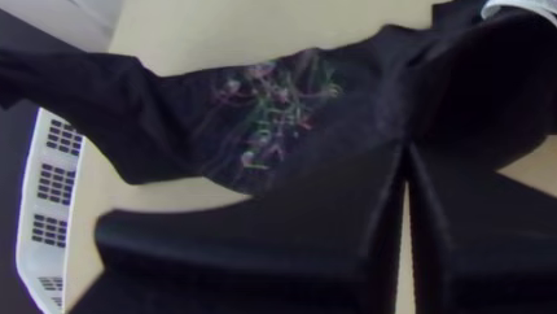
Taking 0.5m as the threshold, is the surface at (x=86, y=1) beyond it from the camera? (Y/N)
Y.
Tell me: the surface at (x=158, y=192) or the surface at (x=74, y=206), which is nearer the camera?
The surface at (x=158, y=192) is in front.
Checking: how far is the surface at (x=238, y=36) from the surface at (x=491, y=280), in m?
It comes to 0.559m.
